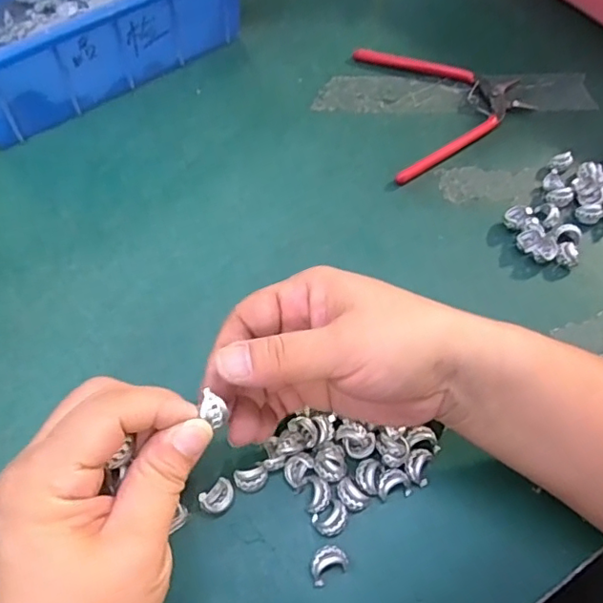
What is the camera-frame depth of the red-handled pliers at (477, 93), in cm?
43.7
